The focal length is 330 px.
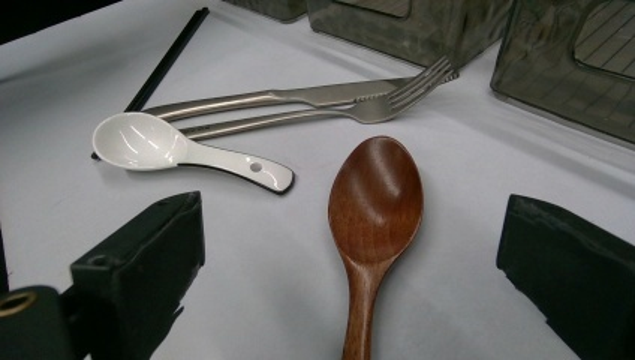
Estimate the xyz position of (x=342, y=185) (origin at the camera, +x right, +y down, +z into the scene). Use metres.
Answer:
(0.012, 0.003, 0.154)

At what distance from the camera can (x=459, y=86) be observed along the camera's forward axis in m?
0.21

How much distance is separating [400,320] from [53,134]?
290mm

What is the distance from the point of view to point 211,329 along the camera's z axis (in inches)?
5.15

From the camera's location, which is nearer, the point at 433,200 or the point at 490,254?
the point at 490,254

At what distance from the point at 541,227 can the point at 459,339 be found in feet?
0.20

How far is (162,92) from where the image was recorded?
0.27 meters

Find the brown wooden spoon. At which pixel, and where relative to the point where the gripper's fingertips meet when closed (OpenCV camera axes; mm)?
(375,203), offset (17, 4, 32)

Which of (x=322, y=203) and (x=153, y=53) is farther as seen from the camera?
(x=153, y=53)

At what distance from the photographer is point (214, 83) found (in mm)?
264

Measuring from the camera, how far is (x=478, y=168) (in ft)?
0.53

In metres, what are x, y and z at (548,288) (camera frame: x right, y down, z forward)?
(0.051, 0.024, 0.071)

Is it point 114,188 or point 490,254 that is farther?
point 114,188

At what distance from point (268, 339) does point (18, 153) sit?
25.5cm

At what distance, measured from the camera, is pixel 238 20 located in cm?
34.6

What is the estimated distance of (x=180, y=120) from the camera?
0.23 meters

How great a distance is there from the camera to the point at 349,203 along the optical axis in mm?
147

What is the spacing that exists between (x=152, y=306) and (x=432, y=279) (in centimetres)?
10.3
